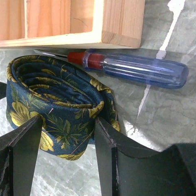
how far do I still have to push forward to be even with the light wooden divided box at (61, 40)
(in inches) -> approximately 1.1 inches
